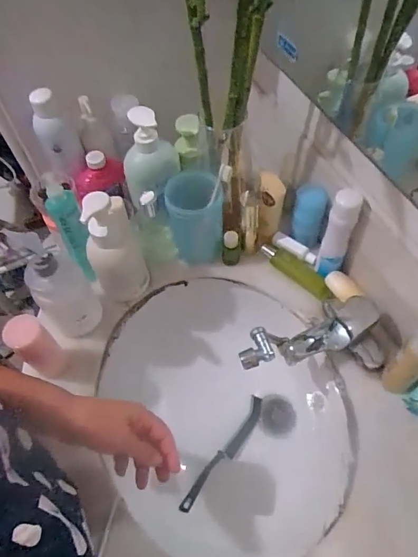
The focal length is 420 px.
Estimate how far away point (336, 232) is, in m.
0.579
